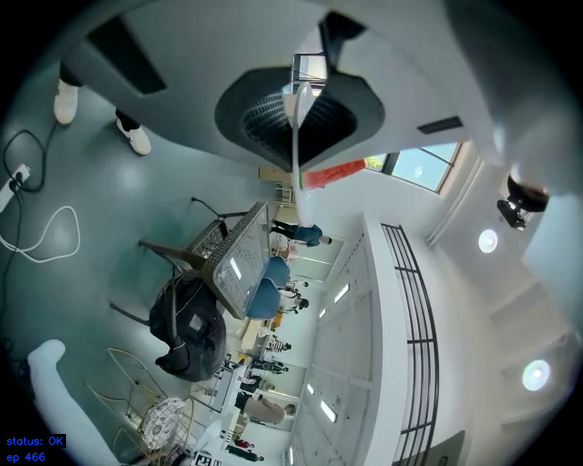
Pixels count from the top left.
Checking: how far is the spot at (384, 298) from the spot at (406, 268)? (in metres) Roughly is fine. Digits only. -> 1.5
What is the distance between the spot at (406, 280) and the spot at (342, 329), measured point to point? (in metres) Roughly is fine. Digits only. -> 2.3
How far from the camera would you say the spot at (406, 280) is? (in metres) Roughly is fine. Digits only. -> 2.6
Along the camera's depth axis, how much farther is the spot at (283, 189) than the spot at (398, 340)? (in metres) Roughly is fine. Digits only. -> 1.8
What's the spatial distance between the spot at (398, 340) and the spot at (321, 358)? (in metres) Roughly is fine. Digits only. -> 3.8
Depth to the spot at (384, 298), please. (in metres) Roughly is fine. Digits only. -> 2.0
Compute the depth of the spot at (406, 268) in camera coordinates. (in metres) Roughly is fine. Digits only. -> 2.8
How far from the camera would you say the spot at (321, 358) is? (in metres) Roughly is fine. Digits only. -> 3.9
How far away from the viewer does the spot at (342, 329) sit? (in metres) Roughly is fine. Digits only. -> 3.5
